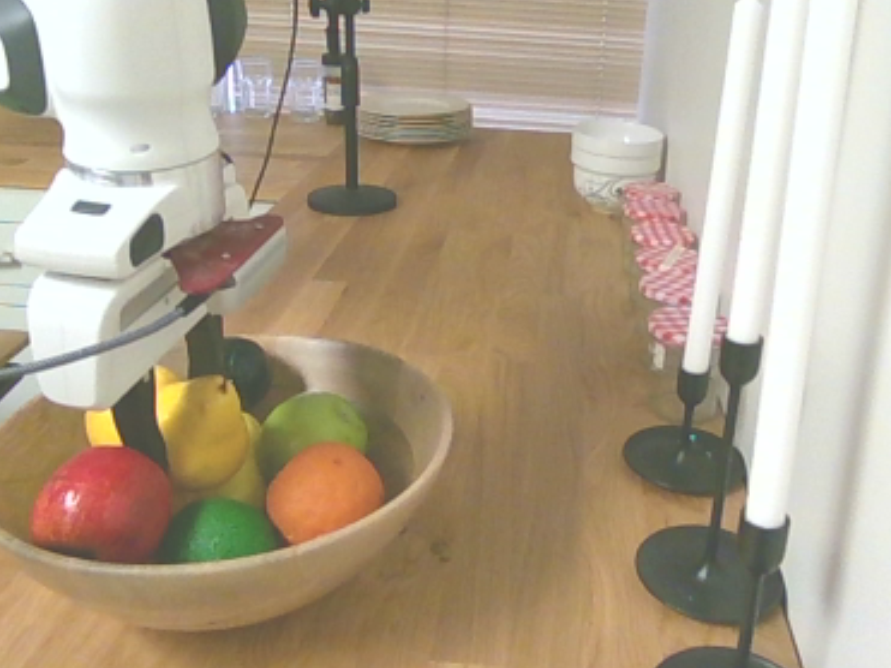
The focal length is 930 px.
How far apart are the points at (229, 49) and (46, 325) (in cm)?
22.5
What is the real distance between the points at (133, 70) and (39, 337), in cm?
15.1
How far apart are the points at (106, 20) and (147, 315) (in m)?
0.17
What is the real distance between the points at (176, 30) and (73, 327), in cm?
16.7
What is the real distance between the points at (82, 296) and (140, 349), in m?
0.07
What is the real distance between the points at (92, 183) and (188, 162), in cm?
5.2
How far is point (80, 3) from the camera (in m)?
0.48
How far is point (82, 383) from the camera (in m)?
0.50
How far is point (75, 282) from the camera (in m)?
0.50
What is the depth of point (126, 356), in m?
0.53
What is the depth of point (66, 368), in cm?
50.0
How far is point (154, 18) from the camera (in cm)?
48.8
